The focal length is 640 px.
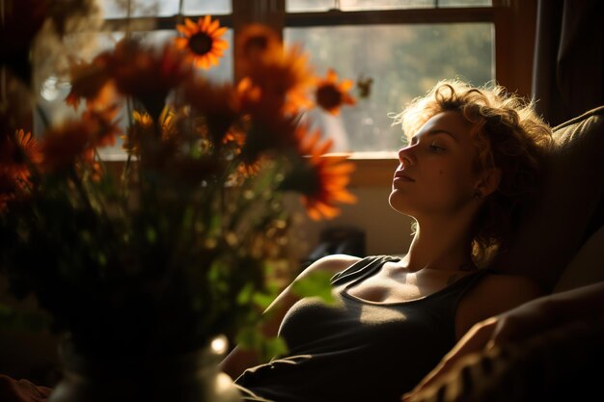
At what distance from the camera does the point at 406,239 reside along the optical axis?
8.13ft

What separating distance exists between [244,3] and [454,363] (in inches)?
77.3

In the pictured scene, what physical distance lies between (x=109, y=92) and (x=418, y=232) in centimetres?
104

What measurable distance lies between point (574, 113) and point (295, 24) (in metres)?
1.13

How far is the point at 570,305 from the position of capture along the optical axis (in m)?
0.89

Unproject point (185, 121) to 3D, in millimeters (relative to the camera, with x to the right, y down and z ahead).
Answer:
(-111, -76, 607)

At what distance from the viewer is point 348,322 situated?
130 cm

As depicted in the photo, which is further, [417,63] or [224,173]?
[417,63]

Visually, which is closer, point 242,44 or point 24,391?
point 242,44

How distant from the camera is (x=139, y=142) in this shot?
0.65 metres

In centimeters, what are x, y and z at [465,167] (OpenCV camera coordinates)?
(38, -8, 149)

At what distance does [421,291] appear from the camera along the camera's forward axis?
54.2 inches

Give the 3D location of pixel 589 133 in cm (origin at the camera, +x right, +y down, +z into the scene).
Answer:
(65, -15, 143)

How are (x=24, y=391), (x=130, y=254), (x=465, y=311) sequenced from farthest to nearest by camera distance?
(x=465, y=311)
(x=24, y=391)
(x=130, y=254)

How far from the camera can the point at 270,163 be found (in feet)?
2.09

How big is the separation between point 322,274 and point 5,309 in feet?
1.13

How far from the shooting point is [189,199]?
1.90ft

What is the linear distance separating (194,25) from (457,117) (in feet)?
3.18

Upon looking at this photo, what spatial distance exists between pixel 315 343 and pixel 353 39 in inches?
63.3

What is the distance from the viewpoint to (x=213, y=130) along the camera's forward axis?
24.2 inches

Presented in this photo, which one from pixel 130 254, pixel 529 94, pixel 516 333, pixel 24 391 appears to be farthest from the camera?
pixel 529 94

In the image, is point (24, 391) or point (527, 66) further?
point (527, 66)

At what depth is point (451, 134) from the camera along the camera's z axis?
151 centimetres
